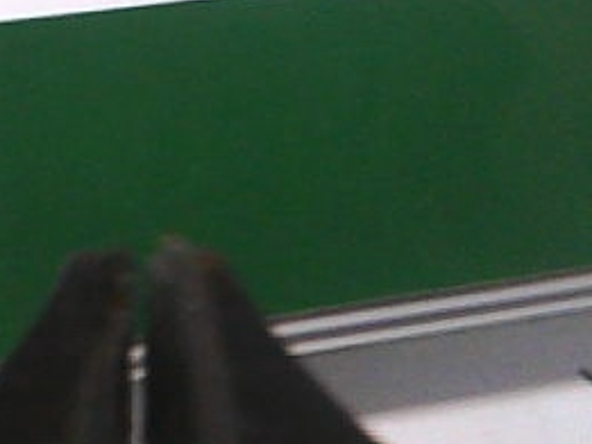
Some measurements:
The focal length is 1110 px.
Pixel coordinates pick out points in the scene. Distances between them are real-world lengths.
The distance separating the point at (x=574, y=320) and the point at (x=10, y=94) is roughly 23.4cm.
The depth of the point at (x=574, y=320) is 45.9cm.
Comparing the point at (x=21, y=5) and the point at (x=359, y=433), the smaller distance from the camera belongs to the point at (x=359, y=433).
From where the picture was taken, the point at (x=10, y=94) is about 39.4cm away.
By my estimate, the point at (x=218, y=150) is 39.3cm from the camera.
